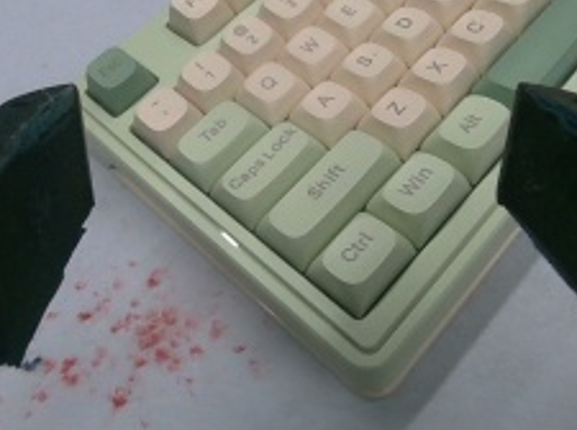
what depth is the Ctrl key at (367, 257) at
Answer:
5.3 in
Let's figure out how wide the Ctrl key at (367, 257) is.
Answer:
0.9 in
